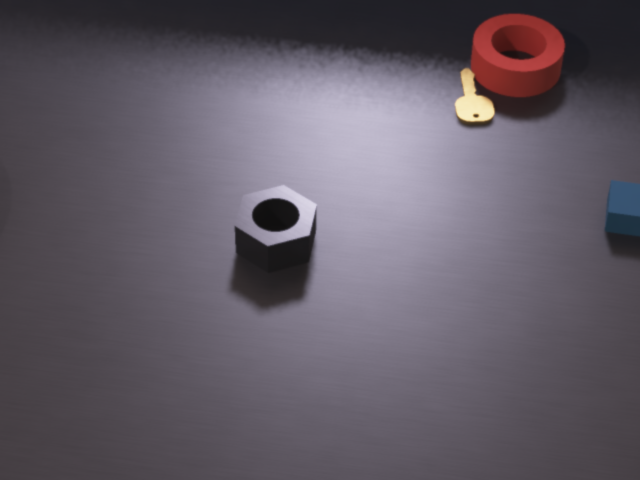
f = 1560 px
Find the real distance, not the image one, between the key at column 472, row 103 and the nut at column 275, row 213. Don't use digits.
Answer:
fifteen centimetres
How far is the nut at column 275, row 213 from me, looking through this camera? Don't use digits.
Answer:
eighty-one centimetres
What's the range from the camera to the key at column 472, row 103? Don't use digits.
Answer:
eighty-nine centimetres
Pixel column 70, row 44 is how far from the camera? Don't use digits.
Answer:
ninety-two centimetres
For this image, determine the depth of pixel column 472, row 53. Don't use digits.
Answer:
ninety centimetres
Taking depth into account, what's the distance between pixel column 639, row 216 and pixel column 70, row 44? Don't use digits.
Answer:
thirty-five centimetres
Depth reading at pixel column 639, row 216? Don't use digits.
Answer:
eighty-one centimetres
